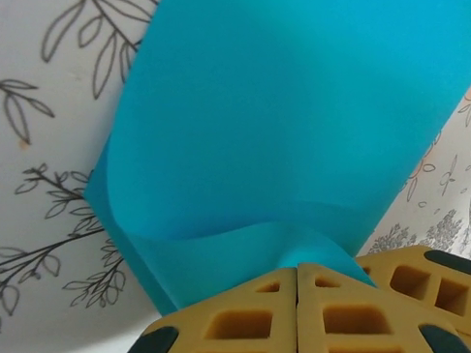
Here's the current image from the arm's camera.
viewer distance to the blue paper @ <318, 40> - 80 mm.
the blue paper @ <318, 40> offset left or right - 4 mm to the right.
